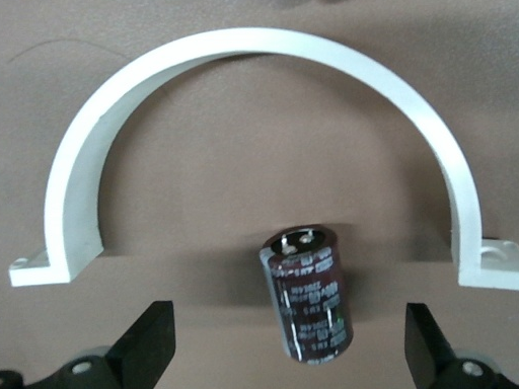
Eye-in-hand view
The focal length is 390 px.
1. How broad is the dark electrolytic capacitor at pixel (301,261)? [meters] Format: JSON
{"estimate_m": 0.028}
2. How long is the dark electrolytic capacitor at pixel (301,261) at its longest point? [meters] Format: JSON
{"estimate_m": 0.052}
